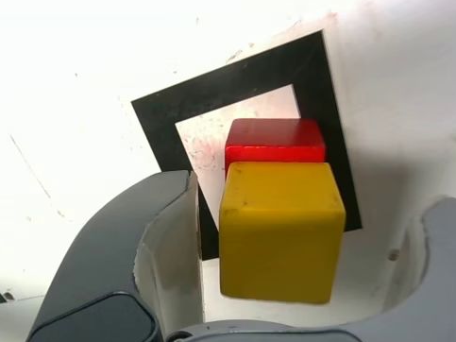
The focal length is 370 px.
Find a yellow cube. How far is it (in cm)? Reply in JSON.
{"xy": [282, 209], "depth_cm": 12.0}
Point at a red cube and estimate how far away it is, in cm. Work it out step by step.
Location: (255, 140)
Opposite edges: (224, 148), (320, 135)
Size in pixels = √((320 - 224)² + (148 - 135)²) = 97 px
True size ≈ 4.2 cm
Distance from the camera = focal length · true size / size in pixels = 370 · 4.2 / 97 = 16.0 cm
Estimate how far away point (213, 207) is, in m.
0.215
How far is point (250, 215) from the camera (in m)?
0.121
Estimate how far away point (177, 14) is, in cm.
16.8
